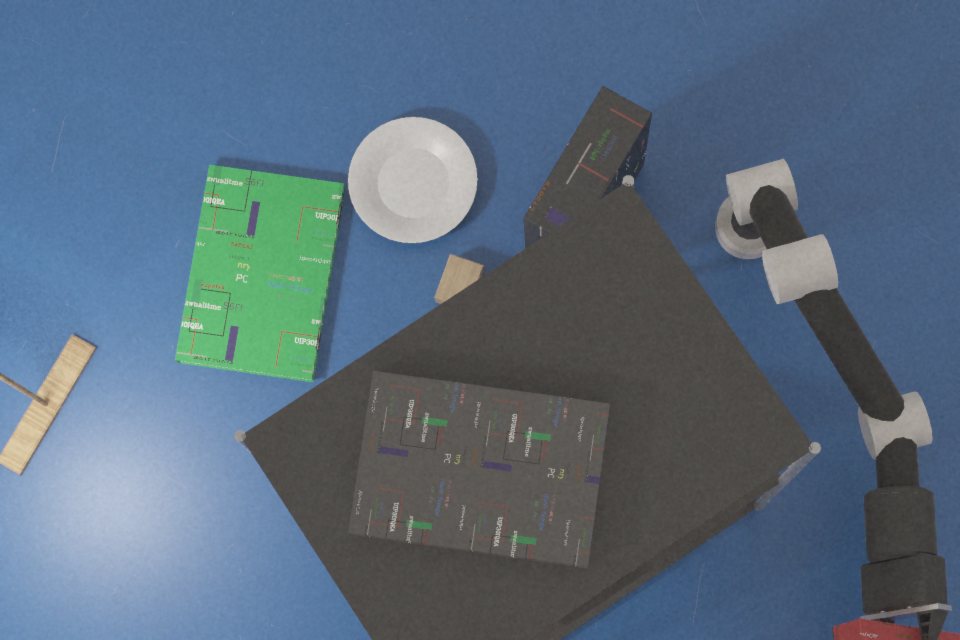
The image puts the surface at column 474, row 192 at a depth of 2.42 metres.
The block located at column 457, row 277 lies at roughly 2.39 metres from the camera.
The z-distance from the camera to the surface at column 254, row 265 is 2.41 metres.
From where the picture was taken, the surface at column 237, row 362 is about 2.40 metres away.
Measured from the camera, the plate located at column 412, row 180 is 2.44 metres away.
Taking depth into account, the block located at column 457, row 277 and the book located at column 260, row 273 are 0.22 metres apart.
Seen from the camera, the book located at column 260, row 273 lies at a depth of 2.41 metres.
